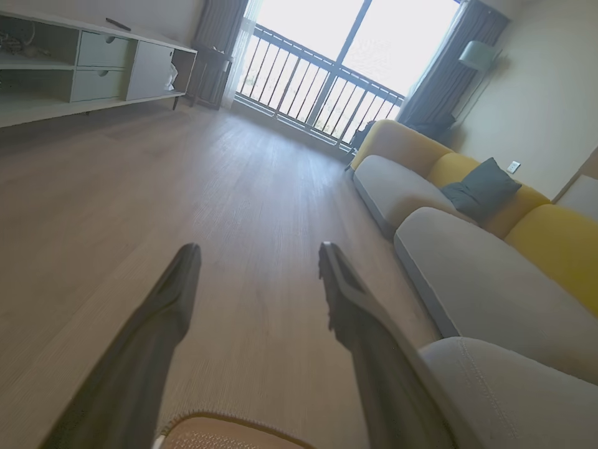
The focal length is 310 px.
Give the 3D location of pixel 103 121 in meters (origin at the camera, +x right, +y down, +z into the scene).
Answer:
(-1.069, -0.561, 1.555)

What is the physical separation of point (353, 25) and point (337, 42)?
0.215 m

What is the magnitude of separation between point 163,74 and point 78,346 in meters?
1.716

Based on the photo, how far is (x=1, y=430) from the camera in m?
0.427

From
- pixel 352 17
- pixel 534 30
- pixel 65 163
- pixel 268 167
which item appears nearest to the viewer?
pixel 65 163

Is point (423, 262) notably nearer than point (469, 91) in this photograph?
Yes

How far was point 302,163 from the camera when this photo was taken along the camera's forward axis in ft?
8.542

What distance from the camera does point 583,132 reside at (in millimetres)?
1923

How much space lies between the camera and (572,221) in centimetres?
148.4

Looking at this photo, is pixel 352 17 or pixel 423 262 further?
pixel 352 17

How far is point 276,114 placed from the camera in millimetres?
3411

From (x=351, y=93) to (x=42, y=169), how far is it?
10.015 ft

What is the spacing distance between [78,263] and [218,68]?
2560 millimetres

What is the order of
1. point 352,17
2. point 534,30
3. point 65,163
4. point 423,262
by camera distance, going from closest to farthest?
point 65,163 → point 423,262 → point 534,30 → point 352,17

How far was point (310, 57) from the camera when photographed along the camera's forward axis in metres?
3.184

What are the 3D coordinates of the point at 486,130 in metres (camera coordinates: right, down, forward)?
(1.601, -0.804, 2.718)

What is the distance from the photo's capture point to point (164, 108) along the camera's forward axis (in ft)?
7.394

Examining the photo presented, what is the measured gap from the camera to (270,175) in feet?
6.585

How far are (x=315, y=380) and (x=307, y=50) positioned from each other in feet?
10.552

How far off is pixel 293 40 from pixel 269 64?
337 millimetres

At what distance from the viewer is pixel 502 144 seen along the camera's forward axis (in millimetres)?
2506

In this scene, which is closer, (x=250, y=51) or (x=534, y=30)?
(x=534, y=30)

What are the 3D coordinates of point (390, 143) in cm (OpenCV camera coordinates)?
(77.3, -69.0, 268.0)
